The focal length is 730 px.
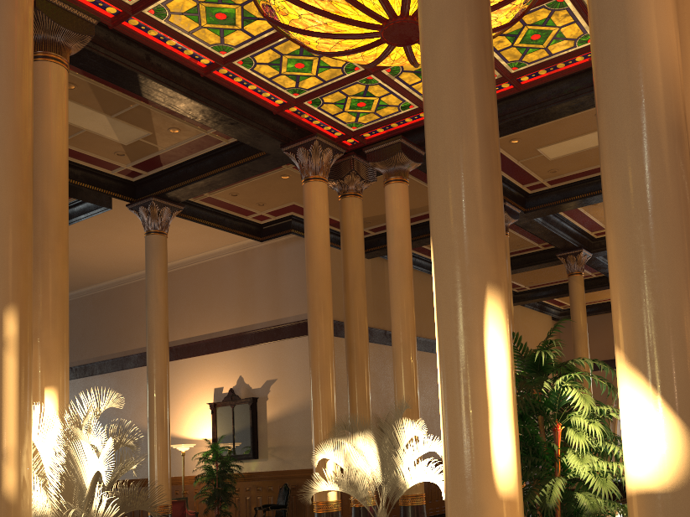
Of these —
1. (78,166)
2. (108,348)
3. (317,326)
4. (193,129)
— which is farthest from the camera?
(108,348)

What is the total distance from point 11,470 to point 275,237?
973cm

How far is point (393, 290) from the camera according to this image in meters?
10.3

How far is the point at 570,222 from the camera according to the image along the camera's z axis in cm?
1549

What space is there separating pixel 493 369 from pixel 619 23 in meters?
1.47

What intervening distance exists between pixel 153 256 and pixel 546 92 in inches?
261

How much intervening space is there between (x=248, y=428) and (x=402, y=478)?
20.6 feet

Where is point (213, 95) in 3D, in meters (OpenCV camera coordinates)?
(-1.63, -1.98, 9.69)

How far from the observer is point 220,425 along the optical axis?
1572 cm

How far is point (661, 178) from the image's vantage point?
2802 millimetres

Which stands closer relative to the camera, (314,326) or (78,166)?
(314,326)

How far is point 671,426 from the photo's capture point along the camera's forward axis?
255 centimetres

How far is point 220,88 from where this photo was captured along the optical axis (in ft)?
31.9

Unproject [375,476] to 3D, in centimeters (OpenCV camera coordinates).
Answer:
(43, 289, 942)

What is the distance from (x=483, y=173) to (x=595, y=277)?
1822 cm

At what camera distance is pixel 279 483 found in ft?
47.5

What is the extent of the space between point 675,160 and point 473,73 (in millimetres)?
1056

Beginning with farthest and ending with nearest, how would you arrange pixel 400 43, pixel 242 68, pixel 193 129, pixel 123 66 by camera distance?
pixel 193 129, pixel 242 68, pixel 123 66, pixel 400 43

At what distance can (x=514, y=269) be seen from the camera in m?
18.0

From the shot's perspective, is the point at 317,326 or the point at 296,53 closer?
the point at 296,53

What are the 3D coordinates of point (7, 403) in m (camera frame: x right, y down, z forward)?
(-2.45, 1.07, 5.47)

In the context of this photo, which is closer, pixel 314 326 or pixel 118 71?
pixel 118 71

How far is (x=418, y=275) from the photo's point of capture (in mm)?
18214
